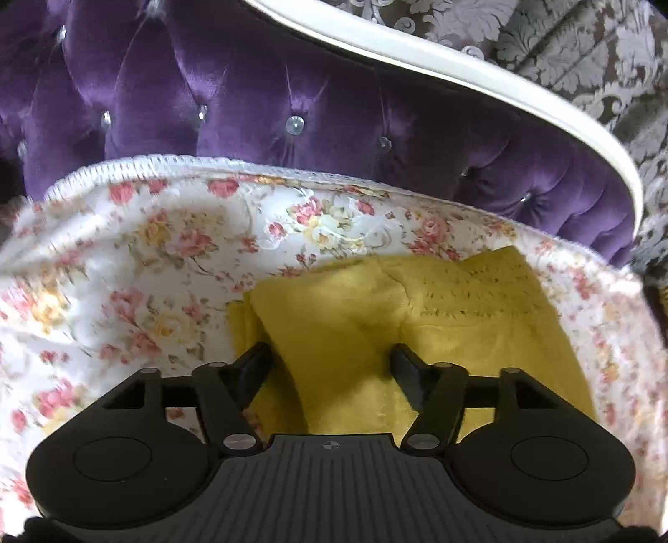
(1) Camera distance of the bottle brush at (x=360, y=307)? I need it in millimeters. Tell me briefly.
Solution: The camera can't see the bottle brush from here.
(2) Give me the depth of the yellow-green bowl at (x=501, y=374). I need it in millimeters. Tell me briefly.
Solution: I can't answer that: there isn't a yellow-green bowl in the photo.
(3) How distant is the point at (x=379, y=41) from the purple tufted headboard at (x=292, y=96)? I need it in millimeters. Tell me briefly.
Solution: I get 103 millimeters.
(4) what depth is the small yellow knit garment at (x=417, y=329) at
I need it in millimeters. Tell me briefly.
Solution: Somewhere near 153 millimeters.
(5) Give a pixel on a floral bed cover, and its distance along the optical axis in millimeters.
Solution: (x=175, y=250), 184 millimeters
